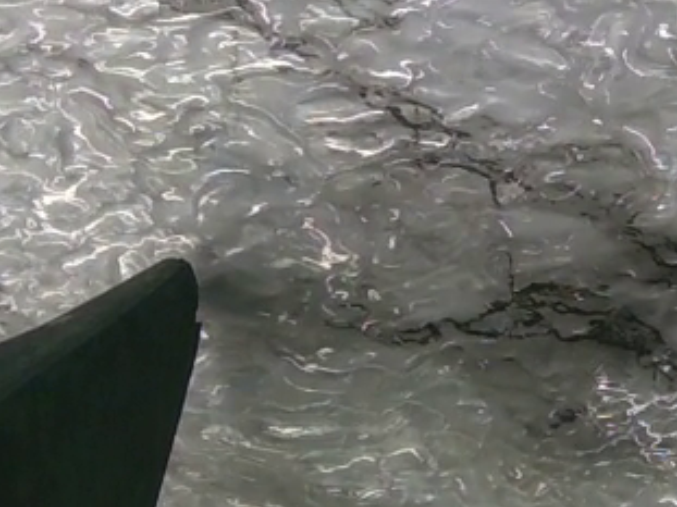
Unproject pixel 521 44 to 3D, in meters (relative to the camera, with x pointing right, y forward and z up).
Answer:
(0.031, 0.140, 0.035)

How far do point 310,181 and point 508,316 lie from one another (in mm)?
44

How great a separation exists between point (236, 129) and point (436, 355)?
0.055 meters

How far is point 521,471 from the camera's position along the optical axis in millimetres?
166

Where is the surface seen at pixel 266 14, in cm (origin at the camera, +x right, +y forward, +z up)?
(-1.2, 14.6, 4.1)

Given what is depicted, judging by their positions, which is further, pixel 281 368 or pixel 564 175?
pixel 281 368

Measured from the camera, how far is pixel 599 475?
6.42 inches

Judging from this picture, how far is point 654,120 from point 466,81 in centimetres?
3.3

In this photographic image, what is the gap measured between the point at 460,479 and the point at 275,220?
0.062 metres

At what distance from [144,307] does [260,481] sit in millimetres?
58

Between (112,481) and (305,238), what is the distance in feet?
0.177

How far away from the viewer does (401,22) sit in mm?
143

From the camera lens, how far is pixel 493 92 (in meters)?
0.143

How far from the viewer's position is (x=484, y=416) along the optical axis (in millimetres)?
163

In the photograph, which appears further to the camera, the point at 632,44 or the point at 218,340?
the point at 218,340

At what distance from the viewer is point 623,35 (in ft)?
0.448

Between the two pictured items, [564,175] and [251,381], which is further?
[251,381]

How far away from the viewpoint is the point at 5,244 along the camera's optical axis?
6.62 inches

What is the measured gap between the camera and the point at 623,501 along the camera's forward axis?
164 millimetres

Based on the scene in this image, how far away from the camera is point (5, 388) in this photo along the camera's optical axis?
0.099 meters

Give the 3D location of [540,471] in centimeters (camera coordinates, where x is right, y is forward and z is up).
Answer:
(3.9, 16.5, -4.2)
